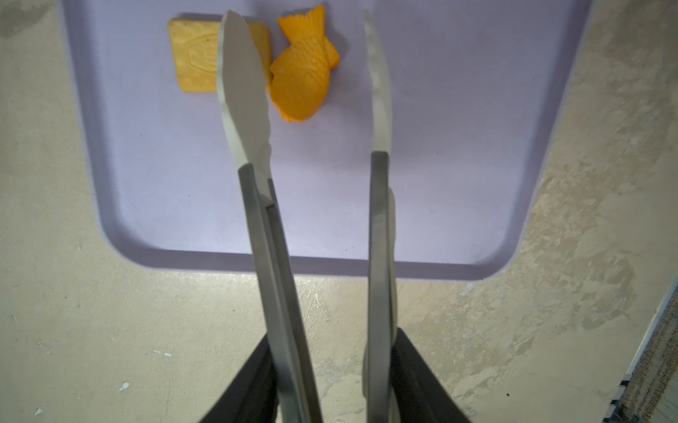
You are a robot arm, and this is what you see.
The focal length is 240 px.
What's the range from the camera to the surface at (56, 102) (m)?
0.153 meters

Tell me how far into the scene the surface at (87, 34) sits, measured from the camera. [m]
0.145 meters

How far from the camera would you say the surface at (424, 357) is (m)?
0.235 meters

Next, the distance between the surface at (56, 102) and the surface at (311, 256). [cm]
19.3 centimeters

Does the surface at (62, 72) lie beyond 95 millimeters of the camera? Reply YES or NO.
YES

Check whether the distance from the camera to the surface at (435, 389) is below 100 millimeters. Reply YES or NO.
YES

